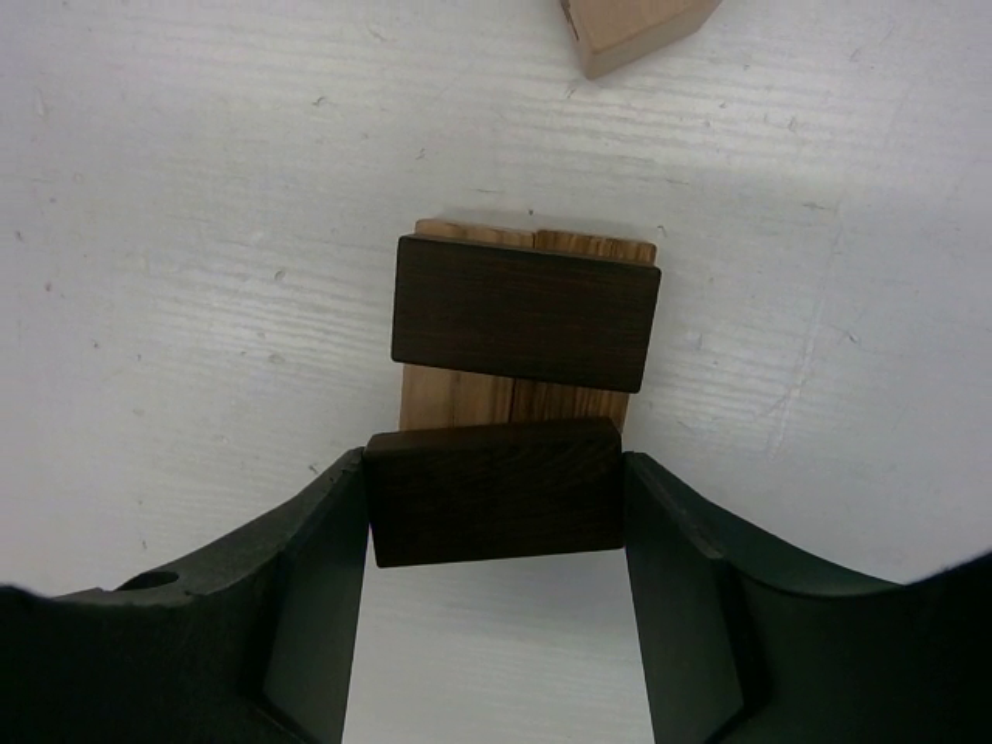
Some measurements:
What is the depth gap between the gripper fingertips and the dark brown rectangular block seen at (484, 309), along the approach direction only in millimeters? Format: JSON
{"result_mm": 19}
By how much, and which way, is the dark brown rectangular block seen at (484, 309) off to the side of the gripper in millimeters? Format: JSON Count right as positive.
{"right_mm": -4}
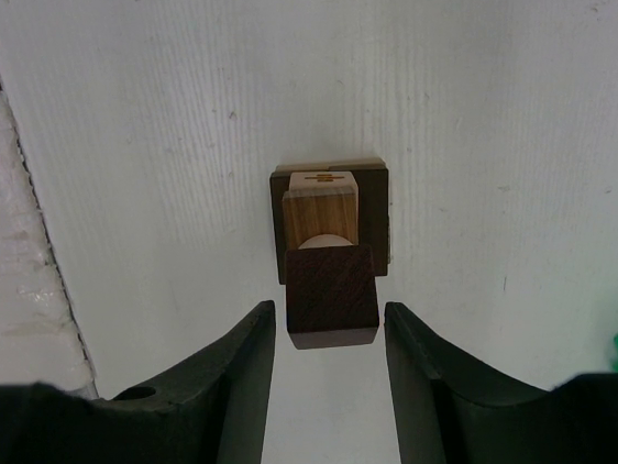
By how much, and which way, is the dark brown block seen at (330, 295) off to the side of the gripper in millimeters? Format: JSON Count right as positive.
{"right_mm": -1}
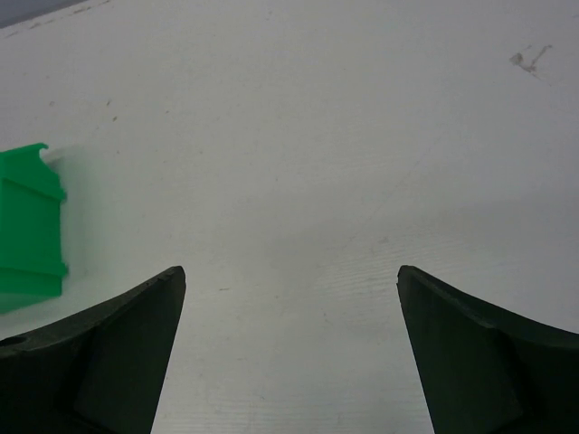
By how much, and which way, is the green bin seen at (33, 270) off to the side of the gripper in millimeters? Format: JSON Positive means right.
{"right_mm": -247}
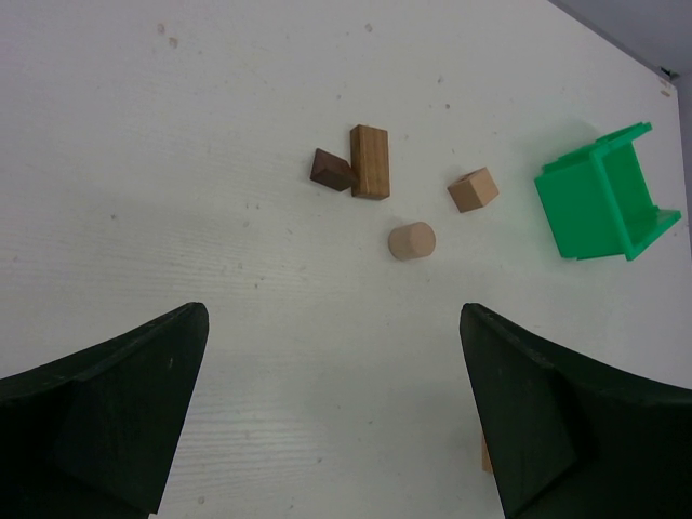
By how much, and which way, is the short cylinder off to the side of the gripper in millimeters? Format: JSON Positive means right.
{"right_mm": 58}
